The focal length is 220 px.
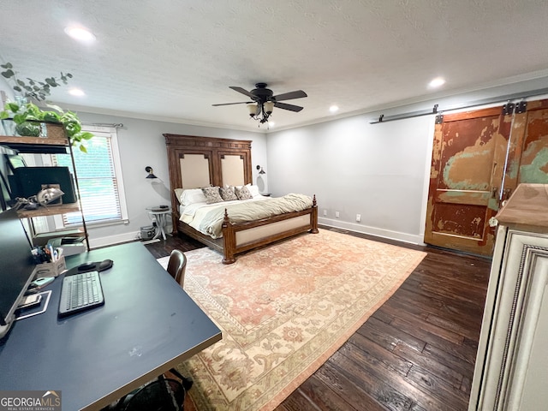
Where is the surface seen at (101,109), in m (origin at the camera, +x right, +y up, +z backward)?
(-2.97, 1.66, -3.75)

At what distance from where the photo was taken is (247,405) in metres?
1.30

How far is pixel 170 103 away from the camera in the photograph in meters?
3.53

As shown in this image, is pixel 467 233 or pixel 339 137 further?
pixel 339 137

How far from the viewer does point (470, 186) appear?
3.20 meters

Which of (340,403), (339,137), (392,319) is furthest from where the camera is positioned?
(339,137)

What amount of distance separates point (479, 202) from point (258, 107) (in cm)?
343

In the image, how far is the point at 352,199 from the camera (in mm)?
4613

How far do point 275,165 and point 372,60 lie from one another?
13.4 feet

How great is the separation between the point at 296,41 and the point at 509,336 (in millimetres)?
2266

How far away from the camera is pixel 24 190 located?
1.61m

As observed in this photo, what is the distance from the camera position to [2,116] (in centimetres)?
136

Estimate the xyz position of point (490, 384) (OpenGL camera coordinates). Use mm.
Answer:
(715, -590, -719)

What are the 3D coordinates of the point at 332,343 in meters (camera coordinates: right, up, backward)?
(0.47, -1.11, -1.75)

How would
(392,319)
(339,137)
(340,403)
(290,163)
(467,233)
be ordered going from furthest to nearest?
(290,163), (339,137), (467,233), (392,319), (340,403)

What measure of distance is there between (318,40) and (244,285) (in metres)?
2.60

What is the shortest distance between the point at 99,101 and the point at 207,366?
3979mm

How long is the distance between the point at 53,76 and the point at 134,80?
0.82 m

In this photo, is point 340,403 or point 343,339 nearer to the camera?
point 340,403

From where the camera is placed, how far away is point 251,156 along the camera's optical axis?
19.7ft

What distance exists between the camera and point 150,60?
7.09 feet

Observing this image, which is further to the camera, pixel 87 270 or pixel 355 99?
pixel 355 99

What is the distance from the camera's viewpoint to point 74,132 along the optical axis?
1.66 meters
